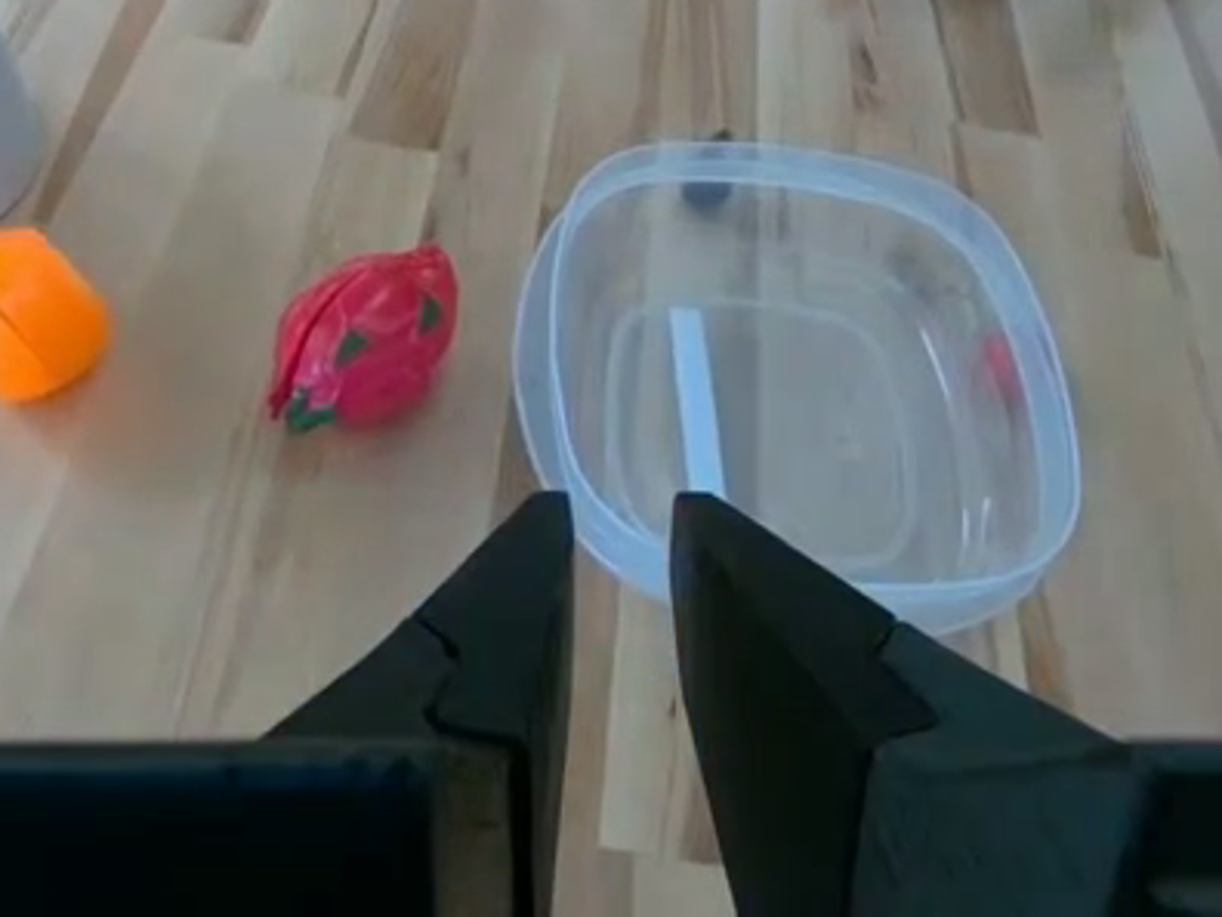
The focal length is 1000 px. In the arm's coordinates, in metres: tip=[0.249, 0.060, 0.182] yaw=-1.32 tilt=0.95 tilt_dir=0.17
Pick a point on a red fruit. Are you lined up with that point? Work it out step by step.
Red fruit: pixel (371, 319)
Going straight down, the gripper lands at: (516, 850)
Offset right in the picture: about -0.049 m
Offset up in the picture: about 0.140 m
Picture right, in the arm's axes = (cos(yaw), sin(yaw)) = (cos(-1.32), sin(-1.32)) = (0.248, -0.969)
Picture up, in the arm's axes = (-sin(yaw), cos(yaw)) = (0.969, 0.248)
Move = offset right * picture right + offset up * picture up = -0.049 * (0.248, -0.969) + 0.140 * (0.969, 0.248) = (0.124, 0.082) m
Goal = tip + move = (0.249, 0.060) + (0.124, 0.082) = (0.373, 0.142) m
Distance to move = sqrt(0.124^2 + 0.082^2) = 0.149 m
Lined up (within 0.02 m)? 0.149 >= 0.02, so no
